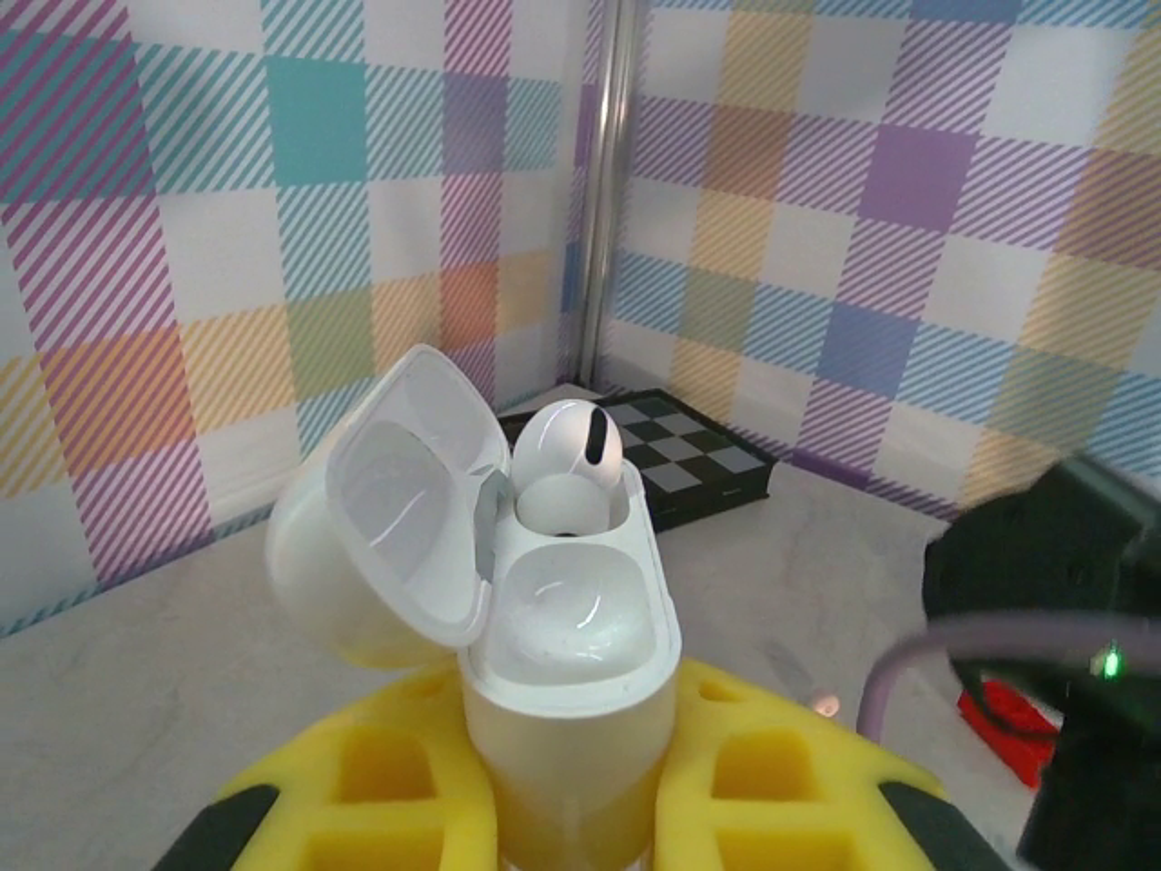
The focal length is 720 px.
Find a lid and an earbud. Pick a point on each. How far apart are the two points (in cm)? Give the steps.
Lid: at (418, 463), depth: about 7.5 cm
Earbud: at (566, 458), depth: about 8.7 cm
Offset in the image plane: about 1.6 cm
Depth offset = 8.7 - 7.5 = 1.2 cm
Distance = sqrt(offset in the image plane^2 + depth offset^2) = sqrt(1.6^2 + 1.2^2) = 2.0 cm
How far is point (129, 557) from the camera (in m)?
0.523
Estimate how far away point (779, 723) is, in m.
0.069
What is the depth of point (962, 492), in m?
0.746
